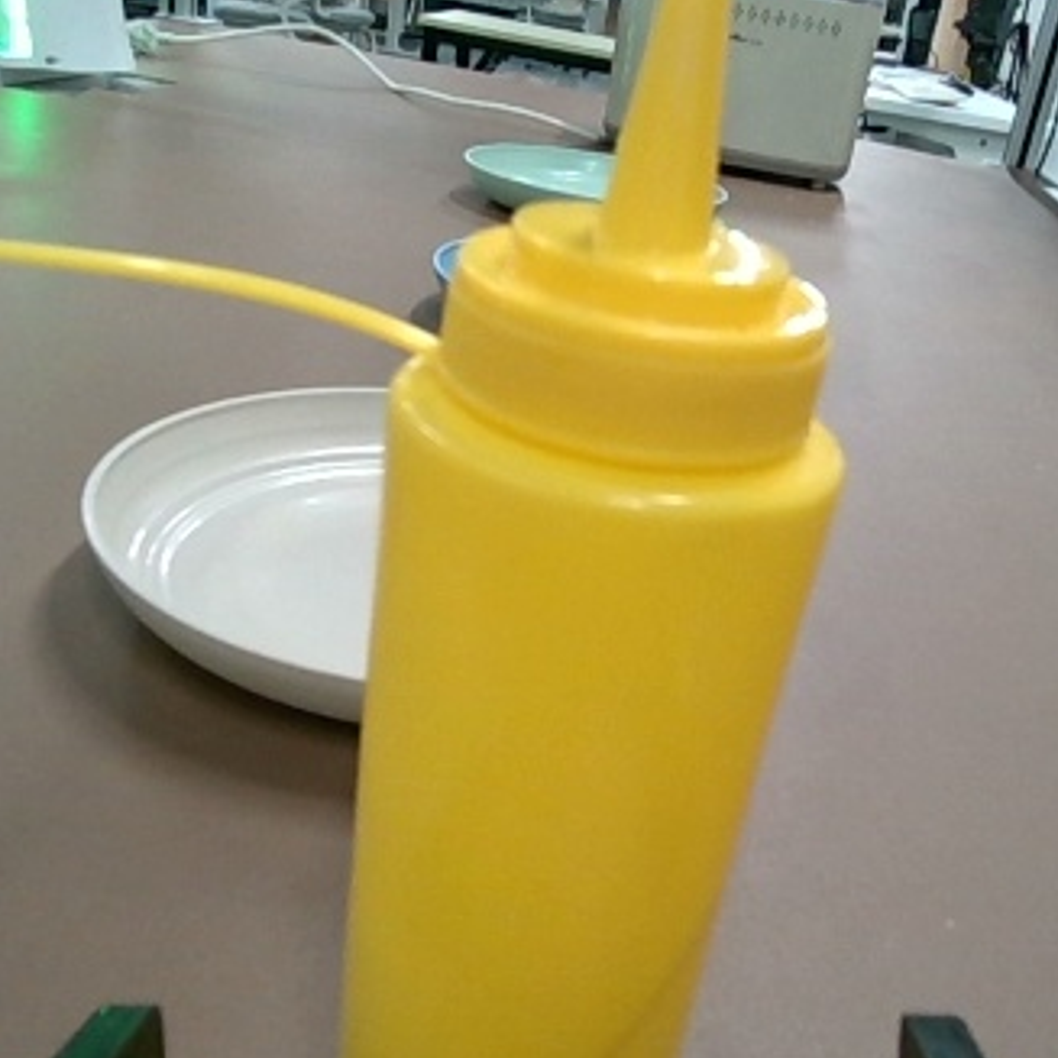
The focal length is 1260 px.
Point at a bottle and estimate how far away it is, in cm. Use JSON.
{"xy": [613, 473], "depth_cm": 10.9}
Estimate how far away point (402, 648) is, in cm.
12.7
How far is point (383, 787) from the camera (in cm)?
13.6
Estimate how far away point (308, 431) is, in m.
0.42
